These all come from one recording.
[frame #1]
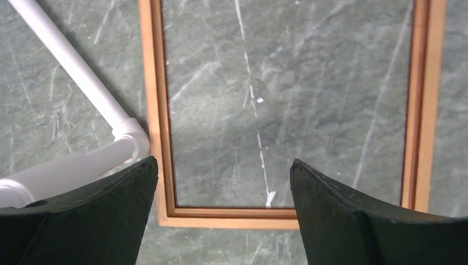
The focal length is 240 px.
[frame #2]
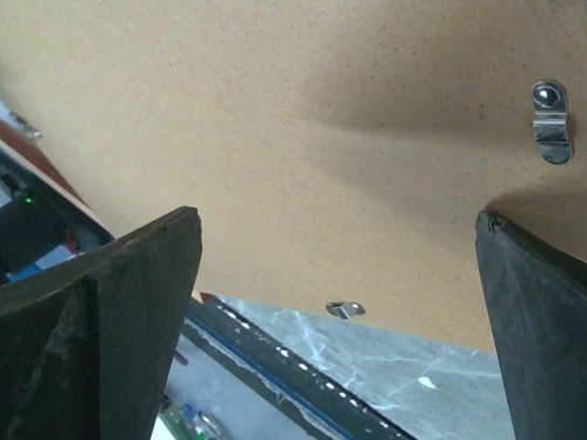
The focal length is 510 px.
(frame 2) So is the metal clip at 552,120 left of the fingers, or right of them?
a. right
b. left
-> a.
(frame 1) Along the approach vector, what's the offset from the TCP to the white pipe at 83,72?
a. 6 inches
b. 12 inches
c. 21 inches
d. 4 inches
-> a.
